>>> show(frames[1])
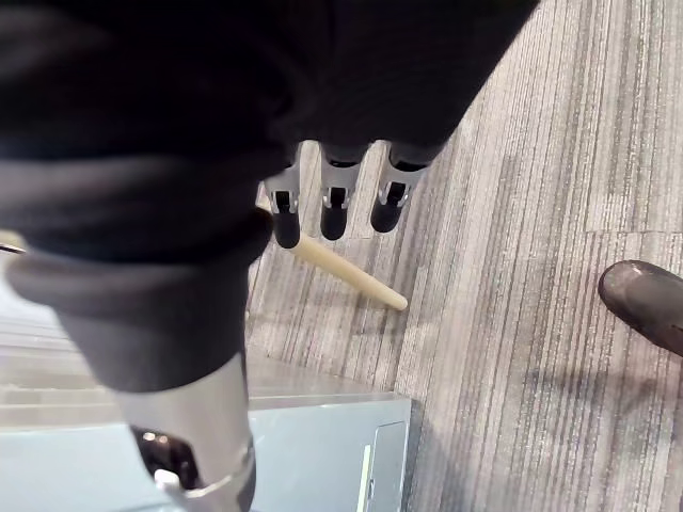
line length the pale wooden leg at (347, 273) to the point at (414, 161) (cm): 31.6
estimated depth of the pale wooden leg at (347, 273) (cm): 41.7
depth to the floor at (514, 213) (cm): 48.5
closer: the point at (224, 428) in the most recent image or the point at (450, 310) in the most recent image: point at (224, 428) in the most recent image
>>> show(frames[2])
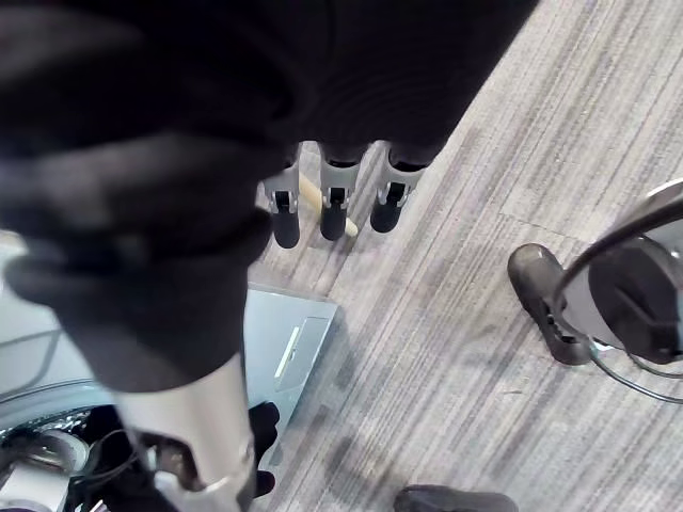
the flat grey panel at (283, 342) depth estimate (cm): 50.8
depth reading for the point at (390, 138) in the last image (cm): 7.9
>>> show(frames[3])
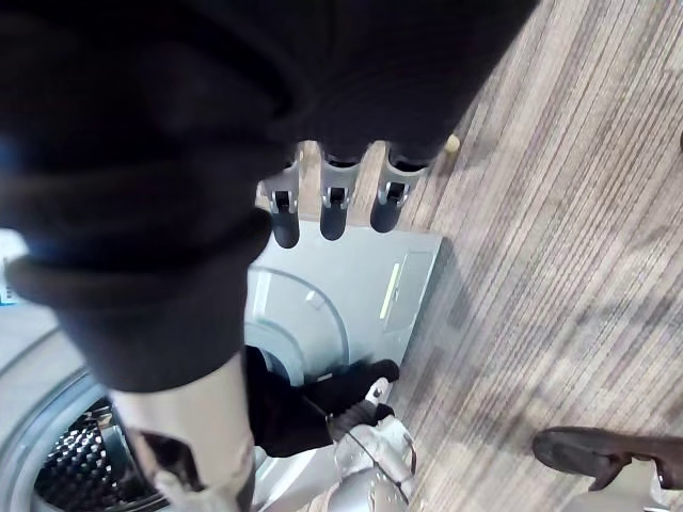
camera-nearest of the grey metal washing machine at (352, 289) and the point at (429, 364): grey metal washing machine at (352, 289)
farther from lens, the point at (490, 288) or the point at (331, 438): point at (490, 288)
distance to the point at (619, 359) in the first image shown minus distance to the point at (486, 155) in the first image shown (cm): -16.2
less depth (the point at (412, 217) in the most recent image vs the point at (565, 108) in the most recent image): point at (565, 108) in the most recent image
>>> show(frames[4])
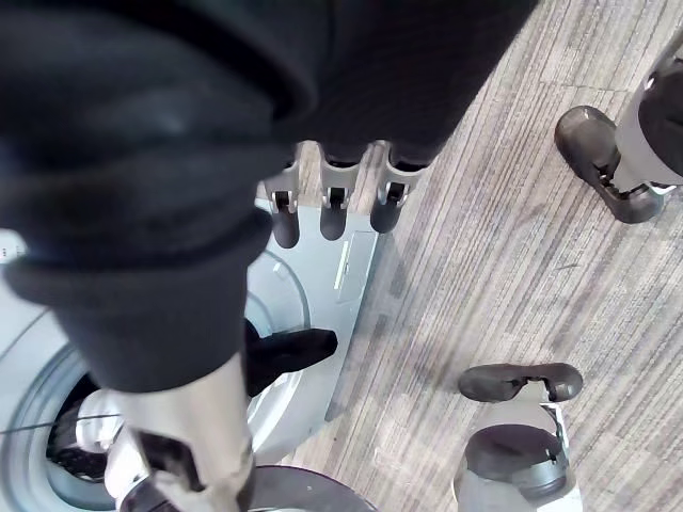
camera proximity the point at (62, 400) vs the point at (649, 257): point at (62, 400)
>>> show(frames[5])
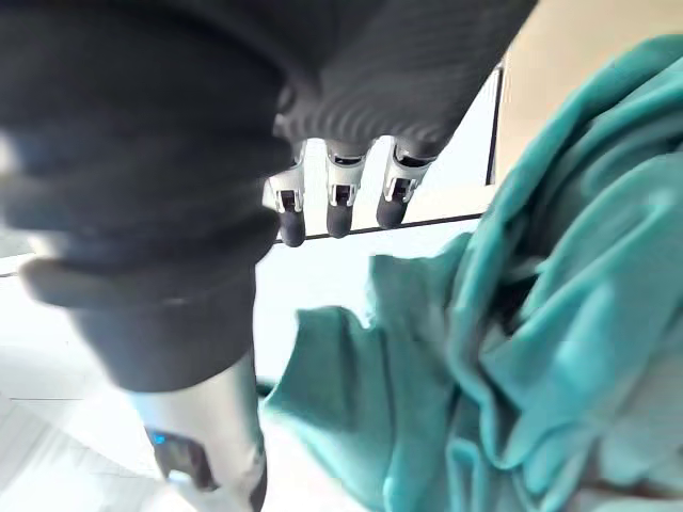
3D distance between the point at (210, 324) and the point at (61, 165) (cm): 3.4
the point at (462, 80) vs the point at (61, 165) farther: point at (462, 80)
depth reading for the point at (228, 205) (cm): 5.8
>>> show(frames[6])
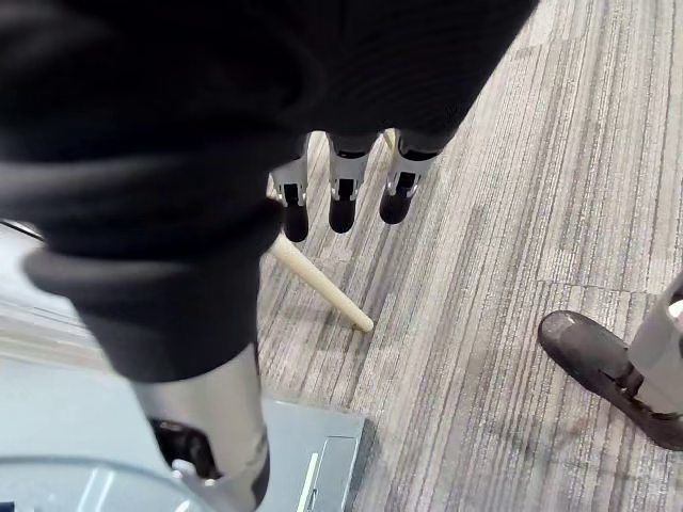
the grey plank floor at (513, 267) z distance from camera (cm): 50.2
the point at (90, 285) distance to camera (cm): 4.4
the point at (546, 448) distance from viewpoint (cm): 39.1
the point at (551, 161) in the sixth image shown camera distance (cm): 54.4
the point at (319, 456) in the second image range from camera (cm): 63.7
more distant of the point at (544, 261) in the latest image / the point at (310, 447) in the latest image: point at (544, 261) in the latest image
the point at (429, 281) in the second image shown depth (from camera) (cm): 58.8
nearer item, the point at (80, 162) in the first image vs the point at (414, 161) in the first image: point at (80, 162) in the first image
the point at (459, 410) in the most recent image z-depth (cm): 45.2
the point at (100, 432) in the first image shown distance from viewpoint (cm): 18.3
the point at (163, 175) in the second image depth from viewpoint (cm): 4.5
